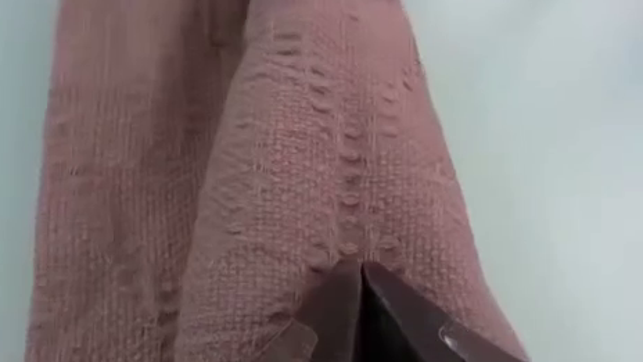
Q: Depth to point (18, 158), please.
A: Around 0.129 meters
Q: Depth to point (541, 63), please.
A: Around 0.232 meters
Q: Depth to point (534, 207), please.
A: Around 0.178 meters
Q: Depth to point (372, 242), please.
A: Around 0.110 meters
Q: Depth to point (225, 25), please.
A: Around 0.172 meters
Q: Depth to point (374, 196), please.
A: Around 0.116 meters
